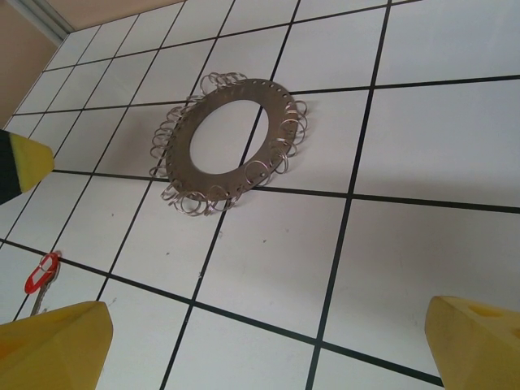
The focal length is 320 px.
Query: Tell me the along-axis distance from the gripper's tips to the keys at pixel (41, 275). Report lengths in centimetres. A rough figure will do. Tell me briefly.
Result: Estimated 19 cm.
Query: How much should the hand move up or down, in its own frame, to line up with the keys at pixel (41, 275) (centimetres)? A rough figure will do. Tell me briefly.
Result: Go 14 cm down.
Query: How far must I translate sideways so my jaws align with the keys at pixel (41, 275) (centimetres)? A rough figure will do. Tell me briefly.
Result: Approximately 23 cm left.
